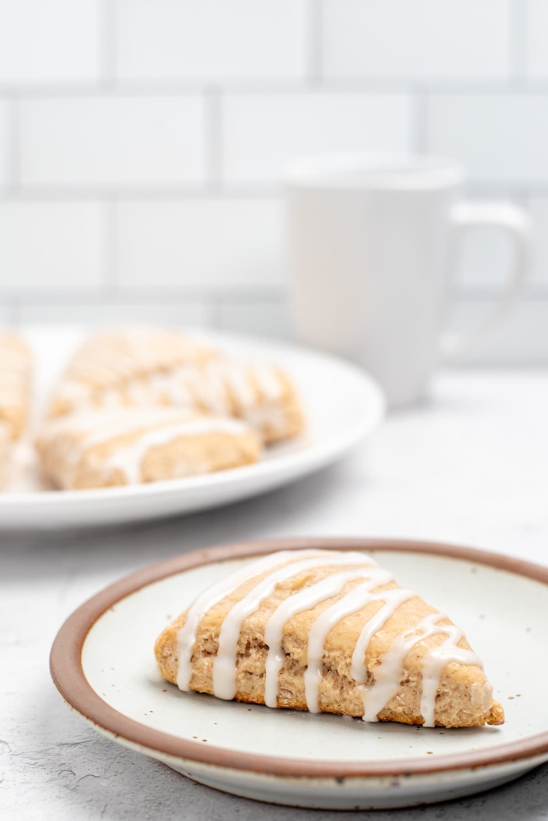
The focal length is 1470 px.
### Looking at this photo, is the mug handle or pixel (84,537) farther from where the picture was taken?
Of the mug handle and pixel (84,537), the one farther from the camera is the mug handle.

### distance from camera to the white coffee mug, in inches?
The estimated depth of the white coffee mug from the camera is 25.8 inches.

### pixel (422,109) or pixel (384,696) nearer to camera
Comparing pixel (422,109) with pixel (384,696), the nearer to the camera is pixel (384,696).

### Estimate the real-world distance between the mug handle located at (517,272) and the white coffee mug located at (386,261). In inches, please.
In the real scene, the mug handle located at (517,272) and the white coffee mug located at (386,261) are separated by 2.7 inches, point to point.

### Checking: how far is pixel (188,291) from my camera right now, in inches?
Pixel (188,291) sits 30.4 inches from the camera.

